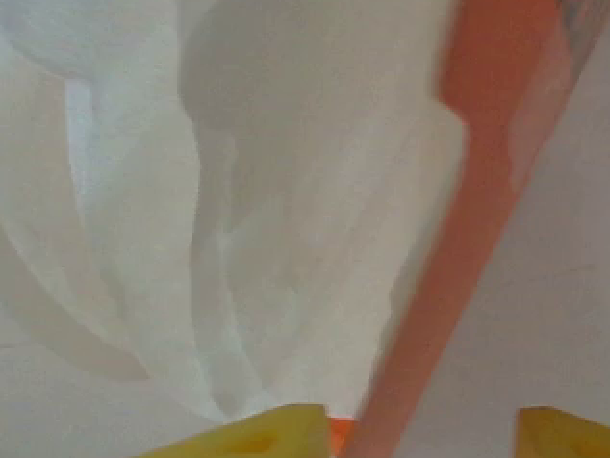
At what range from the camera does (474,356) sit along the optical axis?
0.172m

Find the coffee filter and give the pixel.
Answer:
(166, 37)

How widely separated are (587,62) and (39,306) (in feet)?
0.478

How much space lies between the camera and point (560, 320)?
167 mm

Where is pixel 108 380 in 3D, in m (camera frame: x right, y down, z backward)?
(-0.047, 0.037, -0.197)

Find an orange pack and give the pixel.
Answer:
[549,37]

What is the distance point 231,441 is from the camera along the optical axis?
0.274 feet

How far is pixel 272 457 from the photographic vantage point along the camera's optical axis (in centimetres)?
7.9

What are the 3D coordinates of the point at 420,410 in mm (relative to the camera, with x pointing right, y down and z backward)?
(27, 42, -176)

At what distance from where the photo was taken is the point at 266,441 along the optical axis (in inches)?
3.29

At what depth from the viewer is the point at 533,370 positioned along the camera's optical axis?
16.9 cm

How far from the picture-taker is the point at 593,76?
0.533 feet

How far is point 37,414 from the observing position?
202 millimetres
